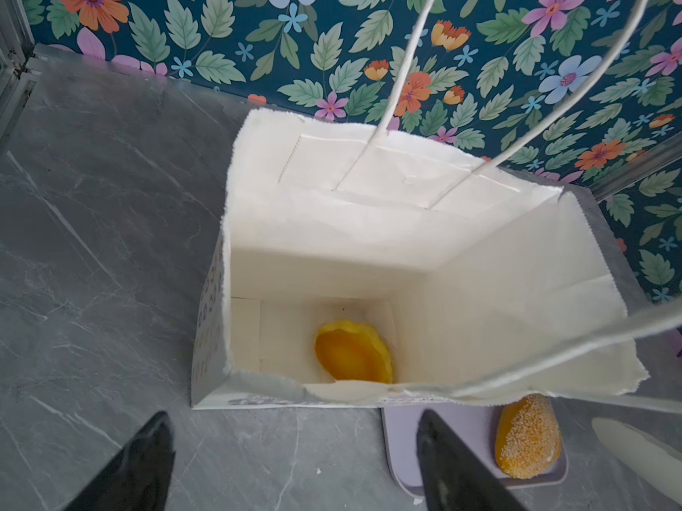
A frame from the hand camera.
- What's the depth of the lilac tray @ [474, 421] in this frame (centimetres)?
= 42.5
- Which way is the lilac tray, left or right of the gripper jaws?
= right
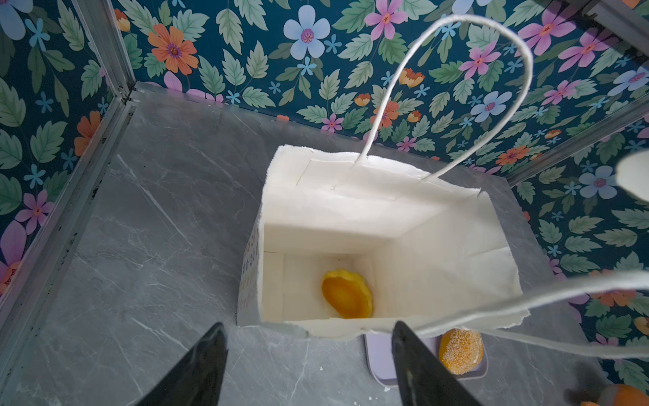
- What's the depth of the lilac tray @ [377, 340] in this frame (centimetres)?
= 40.1
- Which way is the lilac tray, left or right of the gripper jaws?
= right
